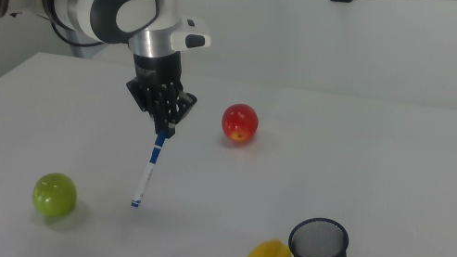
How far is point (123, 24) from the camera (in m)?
0.764
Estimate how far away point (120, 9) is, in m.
0.749
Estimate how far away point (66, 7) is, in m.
0.764
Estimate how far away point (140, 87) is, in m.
0.977
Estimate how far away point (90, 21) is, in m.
0.747
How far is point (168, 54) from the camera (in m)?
0.902
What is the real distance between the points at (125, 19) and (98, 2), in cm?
4.2
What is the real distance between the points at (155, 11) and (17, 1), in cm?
18.3
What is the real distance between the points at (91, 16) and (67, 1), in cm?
4.8
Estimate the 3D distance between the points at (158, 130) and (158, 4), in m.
0.270
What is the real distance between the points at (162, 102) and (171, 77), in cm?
5.7
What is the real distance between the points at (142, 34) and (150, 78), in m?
0.082
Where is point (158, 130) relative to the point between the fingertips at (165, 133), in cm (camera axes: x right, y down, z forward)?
-1.2, -0.5, -0.9
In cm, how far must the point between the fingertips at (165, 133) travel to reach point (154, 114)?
4.8
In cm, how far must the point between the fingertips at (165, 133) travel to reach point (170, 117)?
5.3
